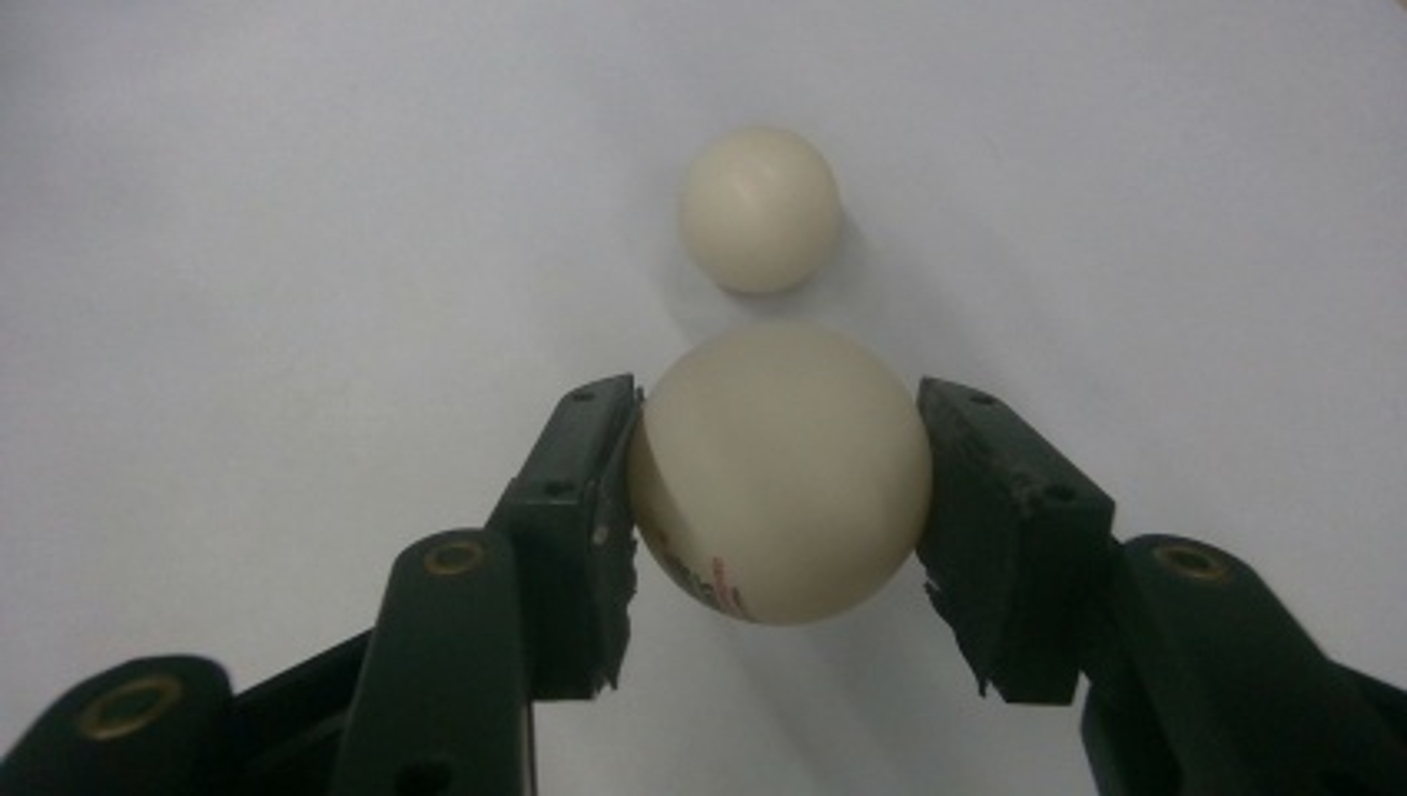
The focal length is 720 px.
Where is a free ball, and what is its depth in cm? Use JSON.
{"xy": [761, 207], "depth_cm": 16.0}
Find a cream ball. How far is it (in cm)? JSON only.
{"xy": [781, 475], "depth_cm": 6.9}
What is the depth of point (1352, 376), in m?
0.196
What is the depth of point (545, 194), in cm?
19.8
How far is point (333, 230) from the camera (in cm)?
19.3
